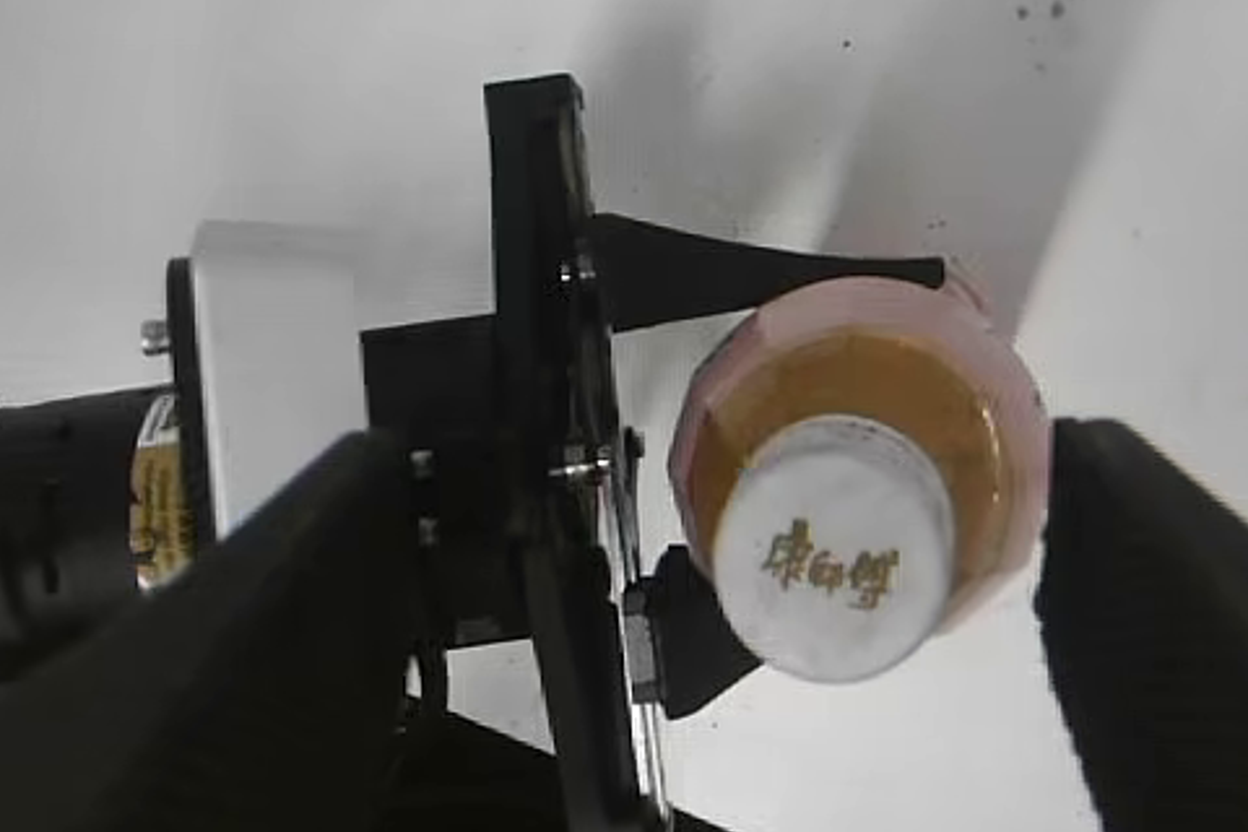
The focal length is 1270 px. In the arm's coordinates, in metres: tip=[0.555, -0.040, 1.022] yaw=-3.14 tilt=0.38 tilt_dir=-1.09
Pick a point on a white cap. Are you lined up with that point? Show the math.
White cap: at (833, 536)
Where the gripper would land: (788, 422)
Error right in the picture ≈ 0.007 m
Error up in the picture ≈ -0.011 m
Picture right, in the arm's axes = (cos(yaw), sin(yaw)) = (cos(-3.14), sin(-3.14)) = (-1.000, -0.002)
Picture up, in the arm's axes = (-sin(yaw), cos(yaw)) = (0.002, -1.000)
Move = error right × picture right + error up × picture up = 0.007 × (-1.000, -0.002) + (-0.011) × (0.002, -1.000) = (-0.007, 0.011) m
Target = tip + move = (0.555, -0.040) + (-0.007, 0.011) = (0.548, -0.029) m
Distance to move = √((-0.007)² + 0.011²) = 0.013 m
Lined up (within 0.02 m)? 0.013 < 0.02, so yes
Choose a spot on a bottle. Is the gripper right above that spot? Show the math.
Bottle: at (861, 438)
Where the gripper would land: (788, 422)
Error right in the picture ≈ 0.010 m
Error up in the picture ≈ -0.002 m
Picture right, in the arm's axes = (cos(yaw), sin(yaw)) = (cos(-3.14), sin(-3.14)) = (-1.000, -0.002)
Picture up, in the arm's axes = (-sin(yaw), cos(yaw)) = (0.002, -1.000)
Move = error right × picture right + error up × picture up = 0.010 × (-1.000, -0.002) + (-0.002) × (0.002, -1.000) = (-0.010, 0.002) m
Target = tip + move = (0.555, -0.040) + (-0.010, 0.002) = (0.545, -0.038) m
Distance to move = √((-0.010)² + 0.002²) = 0.010 m
Lined up (within 0.02 m)? 0.010 < 0.02, so yes
